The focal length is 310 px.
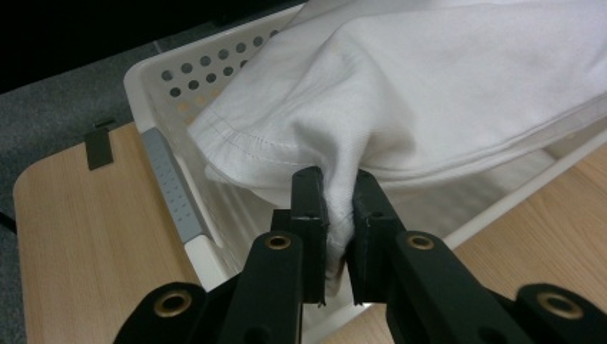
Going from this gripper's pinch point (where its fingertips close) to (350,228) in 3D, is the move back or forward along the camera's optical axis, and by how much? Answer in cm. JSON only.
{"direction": "back", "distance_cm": 2.7}

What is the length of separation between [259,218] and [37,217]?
180 millimetres

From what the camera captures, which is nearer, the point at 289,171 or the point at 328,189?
the point at 328,189

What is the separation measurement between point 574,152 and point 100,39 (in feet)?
3.814

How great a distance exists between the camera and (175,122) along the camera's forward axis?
25.1 cm

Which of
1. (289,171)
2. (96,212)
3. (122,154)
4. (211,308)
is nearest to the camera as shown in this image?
(211,308)

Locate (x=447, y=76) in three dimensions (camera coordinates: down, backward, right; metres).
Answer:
(-0.038, -0.125, 0.058)

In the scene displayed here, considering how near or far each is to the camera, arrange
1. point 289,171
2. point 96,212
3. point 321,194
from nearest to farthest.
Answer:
point 321,194 < point 289,171 < point 96,212

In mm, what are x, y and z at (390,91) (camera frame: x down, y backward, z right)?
(-30, -115, 32)

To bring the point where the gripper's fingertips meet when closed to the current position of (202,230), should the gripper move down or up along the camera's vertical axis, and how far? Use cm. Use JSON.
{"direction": "down", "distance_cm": 2.1}

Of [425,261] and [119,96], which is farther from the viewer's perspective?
[119,96]

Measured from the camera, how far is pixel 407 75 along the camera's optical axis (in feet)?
0.410

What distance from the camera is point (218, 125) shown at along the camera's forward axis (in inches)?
5.72

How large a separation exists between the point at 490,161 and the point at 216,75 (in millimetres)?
206

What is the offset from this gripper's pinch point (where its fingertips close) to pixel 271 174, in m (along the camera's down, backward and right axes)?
(-0.006, -0.009, -0.021)

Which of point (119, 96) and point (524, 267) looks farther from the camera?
point (119, 96)

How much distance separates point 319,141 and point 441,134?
0.163ft

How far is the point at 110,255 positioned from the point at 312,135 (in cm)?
20.6

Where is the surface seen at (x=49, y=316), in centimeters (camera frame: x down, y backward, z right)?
(9.6, -20.6, -16.9)

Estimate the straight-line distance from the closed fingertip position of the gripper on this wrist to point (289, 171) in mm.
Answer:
16

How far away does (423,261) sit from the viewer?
6.2 centimetres

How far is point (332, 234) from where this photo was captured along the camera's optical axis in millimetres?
86

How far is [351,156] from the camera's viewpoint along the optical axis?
0.303 feet

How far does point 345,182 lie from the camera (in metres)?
0.091

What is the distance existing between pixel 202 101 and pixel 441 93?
0.196 meters

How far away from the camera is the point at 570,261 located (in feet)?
0.697

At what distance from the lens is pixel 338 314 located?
0.123 meters
